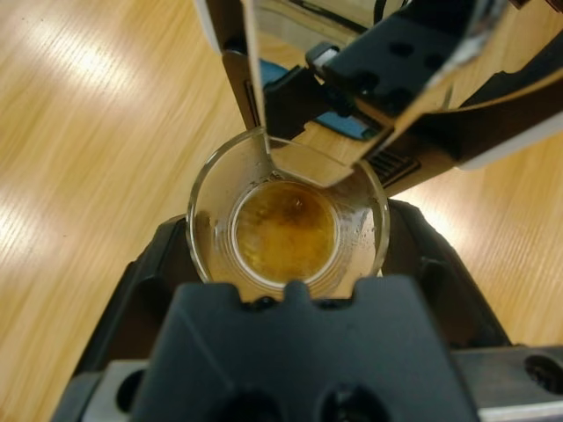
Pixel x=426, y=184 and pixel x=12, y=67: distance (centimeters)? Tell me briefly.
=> The real-world distance between pixel x=426, y=184 and pixel x=12, y=67 is approximately 35.6 cm.
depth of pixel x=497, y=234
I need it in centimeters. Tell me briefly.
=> The distance from the camera to pixel x=497, y=234 is 20.7 cm.
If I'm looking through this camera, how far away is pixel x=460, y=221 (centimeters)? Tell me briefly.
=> The camera is separated from pixel x=460, y=221 by 20.7 cm.
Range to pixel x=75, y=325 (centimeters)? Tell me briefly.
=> In this image, the depth of pixel x=75, y=325 is roughly 18.6 cm.
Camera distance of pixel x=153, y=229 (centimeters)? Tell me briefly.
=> The z-distance from the camera to pixel x=153, y=229 is 19.6 cm.
